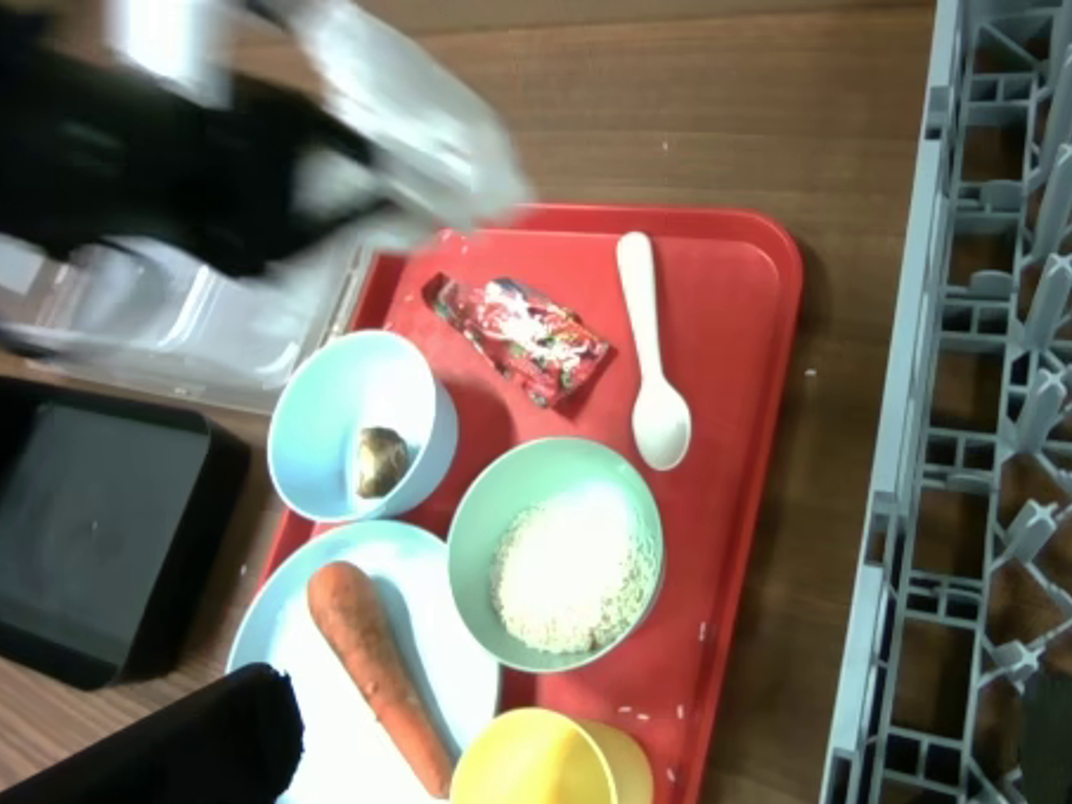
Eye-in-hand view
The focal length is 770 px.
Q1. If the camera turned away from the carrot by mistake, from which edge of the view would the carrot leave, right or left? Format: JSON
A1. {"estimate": "left"}

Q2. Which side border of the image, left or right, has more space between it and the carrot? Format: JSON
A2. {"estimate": "right"}

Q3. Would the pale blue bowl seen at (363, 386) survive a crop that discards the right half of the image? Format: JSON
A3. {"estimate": "yes"}

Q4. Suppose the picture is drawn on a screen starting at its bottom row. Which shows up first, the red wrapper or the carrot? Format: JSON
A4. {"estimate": "the carrot"}

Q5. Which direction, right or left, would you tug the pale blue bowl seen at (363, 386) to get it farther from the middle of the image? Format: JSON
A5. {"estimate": "left"}

